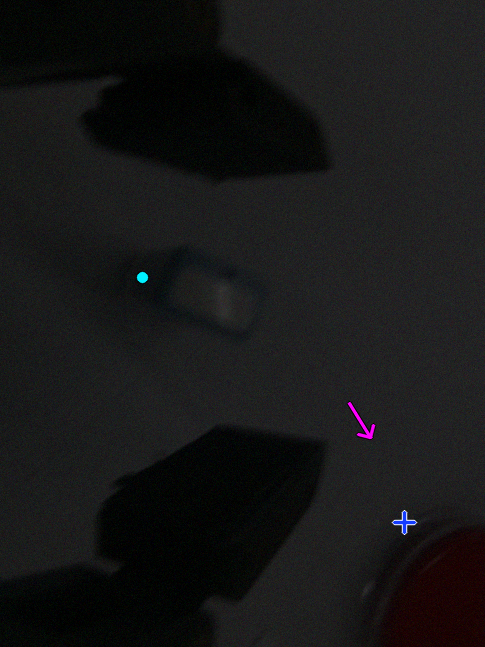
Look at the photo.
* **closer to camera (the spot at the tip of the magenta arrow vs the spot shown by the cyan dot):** The spot shown by the cyan dot.
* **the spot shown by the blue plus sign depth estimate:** 19.8 cm.
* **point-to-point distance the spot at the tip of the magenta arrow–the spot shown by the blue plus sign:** 3.8 cm.
